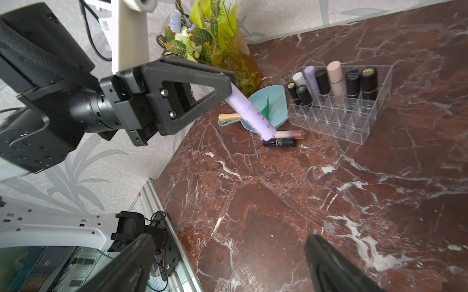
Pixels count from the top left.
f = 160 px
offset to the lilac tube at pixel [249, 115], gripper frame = 2.1 cm right / 3.9 cm up / 10.4 cm forward
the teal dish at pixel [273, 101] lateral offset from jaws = 12.4 cm right
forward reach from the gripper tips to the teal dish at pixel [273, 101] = 41.3 cm
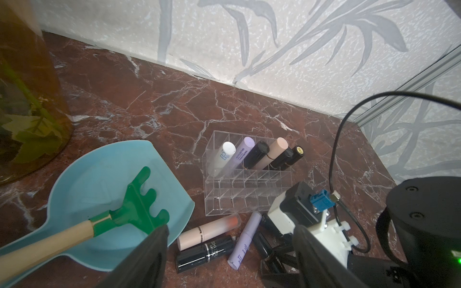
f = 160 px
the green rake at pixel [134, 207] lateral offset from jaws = 11.7 cm left
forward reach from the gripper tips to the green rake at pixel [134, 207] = 8.2 cm
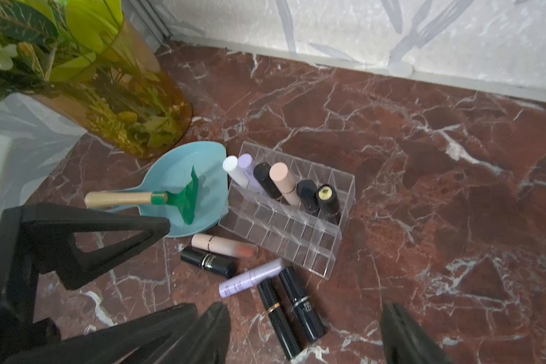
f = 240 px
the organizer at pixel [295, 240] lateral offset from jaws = 1.2 cm left
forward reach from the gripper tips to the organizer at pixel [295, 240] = 17.6 cm
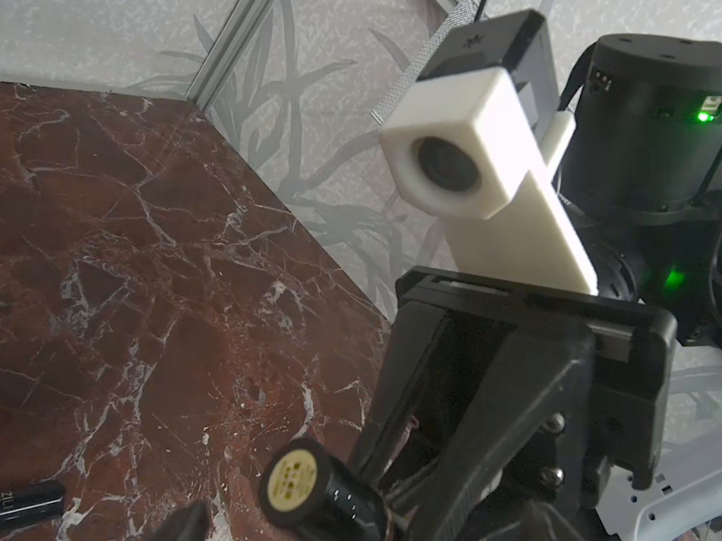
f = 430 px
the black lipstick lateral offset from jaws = 0.8 cm left
